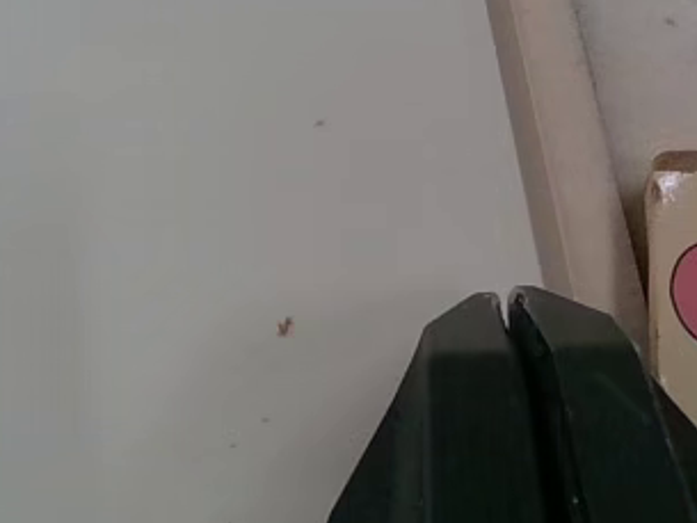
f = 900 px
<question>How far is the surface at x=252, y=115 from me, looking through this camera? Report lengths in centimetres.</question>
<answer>12.7 centimetres</answer>
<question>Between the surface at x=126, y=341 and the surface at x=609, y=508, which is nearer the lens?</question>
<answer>the surface at x=609, y=508</answer>
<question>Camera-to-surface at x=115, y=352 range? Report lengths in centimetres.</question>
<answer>12.0 centimetres</answer>
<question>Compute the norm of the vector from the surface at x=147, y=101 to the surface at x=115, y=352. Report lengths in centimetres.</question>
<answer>3.6 centimetres</answer>
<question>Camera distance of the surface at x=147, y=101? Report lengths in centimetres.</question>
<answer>13.0 centimetres</answer>
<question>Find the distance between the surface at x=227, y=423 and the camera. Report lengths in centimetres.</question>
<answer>11.5 centimetres</answer>
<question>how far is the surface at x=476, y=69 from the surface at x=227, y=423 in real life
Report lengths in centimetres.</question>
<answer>5.7 centimetres</answer>
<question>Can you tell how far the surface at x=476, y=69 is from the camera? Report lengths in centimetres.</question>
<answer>12.2 centimetres</answer>
